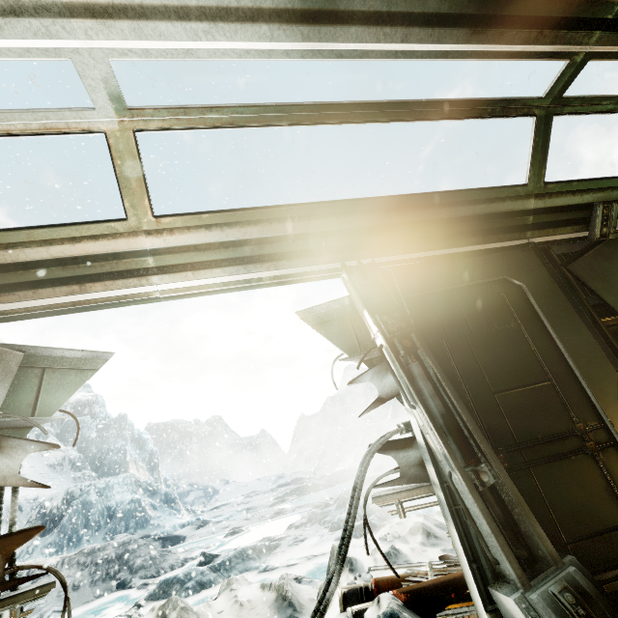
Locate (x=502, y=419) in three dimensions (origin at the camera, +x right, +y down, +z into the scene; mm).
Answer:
(1472, 841, 2350)

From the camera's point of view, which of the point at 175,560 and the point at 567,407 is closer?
the point at 567,407

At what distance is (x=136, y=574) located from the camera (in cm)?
1138

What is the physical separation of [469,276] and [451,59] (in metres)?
1.72

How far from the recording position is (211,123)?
229 cm

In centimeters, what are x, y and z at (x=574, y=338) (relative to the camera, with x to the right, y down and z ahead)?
(226, 25, 263)

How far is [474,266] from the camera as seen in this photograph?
296 cm

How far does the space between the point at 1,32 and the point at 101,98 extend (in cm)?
48

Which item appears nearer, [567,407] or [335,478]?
[567,407]

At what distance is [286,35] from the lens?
6.38 feet

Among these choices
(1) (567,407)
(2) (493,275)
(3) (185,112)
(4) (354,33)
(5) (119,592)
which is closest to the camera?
(4) (354,33)

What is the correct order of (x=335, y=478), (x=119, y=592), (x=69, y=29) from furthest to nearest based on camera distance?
(x=335, y=478)
(x=119, y=592)
(x=69, y=29)

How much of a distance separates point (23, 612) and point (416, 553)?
409 cm

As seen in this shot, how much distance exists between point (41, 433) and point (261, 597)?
150 feet

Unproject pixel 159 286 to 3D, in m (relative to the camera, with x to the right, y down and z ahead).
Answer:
(-1.22, -0.19, 2.53)

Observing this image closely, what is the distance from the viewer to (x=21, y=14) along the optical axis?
1625 mm

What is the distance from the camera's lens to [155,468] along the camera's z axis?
42594 mm

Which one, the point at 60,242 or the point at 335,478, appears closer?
the point at 60,242

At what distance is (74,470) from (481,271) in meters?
45.1

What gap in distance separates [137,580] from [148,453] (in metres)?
37.9

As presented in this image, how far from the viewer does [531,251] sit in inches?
120

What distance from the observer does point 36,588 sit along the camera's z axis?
2182 millimetres

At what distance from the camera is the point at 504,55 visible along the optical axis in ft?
7.68
